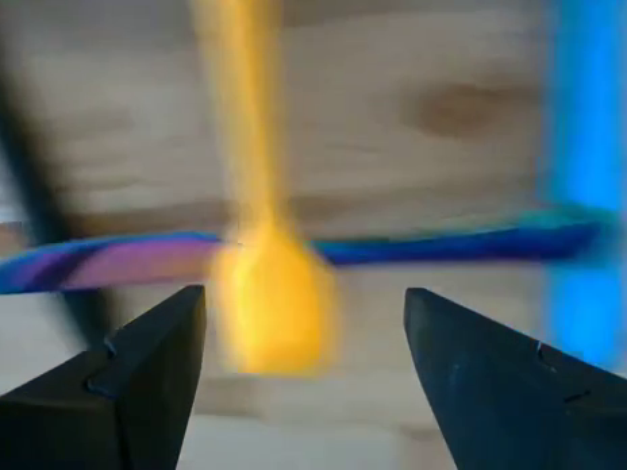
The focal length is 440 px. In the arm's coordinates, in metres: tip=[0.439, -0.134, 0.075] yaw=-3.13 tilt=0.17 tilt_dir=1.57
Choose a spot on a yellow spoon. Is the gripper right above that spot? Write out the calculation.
Yellow spoon: at (266, 301)
Going straight down, the gripper lands at: (290, 201)
Offset right in the image ≈ -0.009 m
Offset up in the image ≈ -0.027 m
Image right, in the arm's axes = (cos(yaw), sin(yaw)) = (cos(-3.13), sin(-3.13)) = (-1.000, -0.012)
Image up, in the arm's axes = (-sin(yaw), cos(yaw)) = (0.012, -1.000)
Move = offset right * image right + offset up * image up = -0.009 * (-1.000, -0.012) + (-0.027) * (0.012, -1.000) = (0.009, 0.027) m
Goal = tip + move = (0.439, -0.134) + (0.009, 0.027) = (0.448, -0.107) m
Distance to move = sqrt(0.009^2 + 0.027^2) = 0.028 m
Lined up (within 0.02 m)? 0.028 >= 0.02, so no
